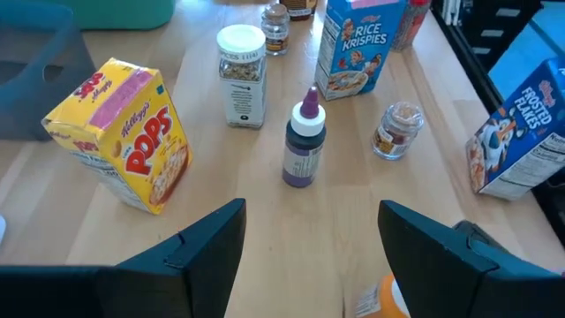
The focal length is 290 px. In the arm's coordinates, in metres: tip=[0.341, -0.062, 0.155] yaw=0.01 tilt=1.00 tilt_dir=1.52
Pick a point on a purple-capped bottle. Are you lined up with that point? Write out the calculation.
Purple-capped bottle: pixel (305, 146)
Going straight down, the gripper lands at: (281, 302)
Error right in the picture ≈ 0.014 m
Error up in the picture ≈ 0.108 m
Picture right, in the arm's axes = (cos(yaw), sin(yaw)) = (cos(0.01), sin(0.01)) = (1.000, 0.010)
Picture up, in the arm's axes = (-sin(yaw), cos(yaw)) = (-0.010, 1.000)
Move = error right × picture right + error up × picture up = 0.014 × (1.000, 0.010) + 0.108 × (-0.010, 1.000) = (0.013, 0.108) m
Target = tip + move = (0.341, -0.062) + (0.013, 0.108) = (0.354, 0.046) m
Length of the move = √(0.013² + 0.108²) = 0.109 m
Lined up (within 0.02 m)? 0.109 ≥ 0.02, so no
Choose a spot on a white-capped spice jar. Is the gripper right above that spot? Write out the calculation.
White-capped spice jar: pixel (243, 74)
Going straight down, the gripper lands at: (281, 302)
Error right in the picture ≈ -0.044 m
Error up in the picture ≈ 0.184 m
Picture right, in the arm's axes = (cos(yaw), sin(yaw)) = (cos(0.01), sin(0.01)) = (1.000, 0.010)
Picture up, in the arm's axes = (-sin(yaw), cos(yaw)) = (-0.010, 1.000)
Move = error right × picture right + error up × picture up = -0.044 × (1.000, 0.010) + 0.184 × (-0.010, 1.000) = (-0.046, 0.184) m
Target = tip + move = (0.341, -0.062) + (-0.046, 0.184) = (0.295, 0.122) m
Length of the move = √((-0.046)² + 0.184²) = 0.190 m
Lined up (within 0.02 m)? 0.190 ≥ 0.02, so no
